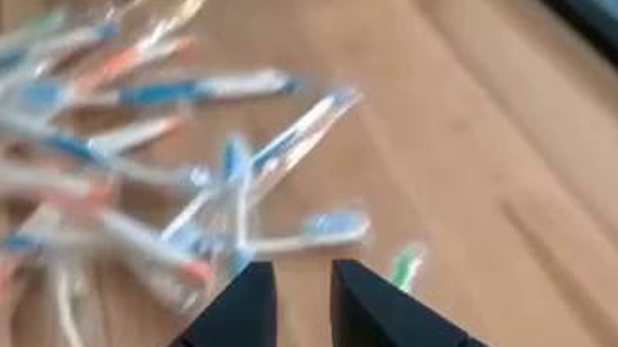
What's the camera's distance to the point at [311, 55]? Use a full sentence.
The estimated depth of the point at [311, 55] from the camera is 0.440 m.

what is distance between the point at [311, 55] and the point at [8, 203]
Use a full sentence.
The point at [8, 203] lies at a distance from the point at [311, 55] of about 0.225 m.

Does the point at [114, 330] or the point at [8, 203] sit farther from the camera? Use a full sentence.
Seen from the camera, of the point at [114, 330] and the point at [8, 203] the further one is the point at [8, 203].

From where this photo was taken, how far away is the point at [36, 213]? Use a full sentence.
From the viewpoint of this photo, the point at [36, 213] is 0.321 m away.

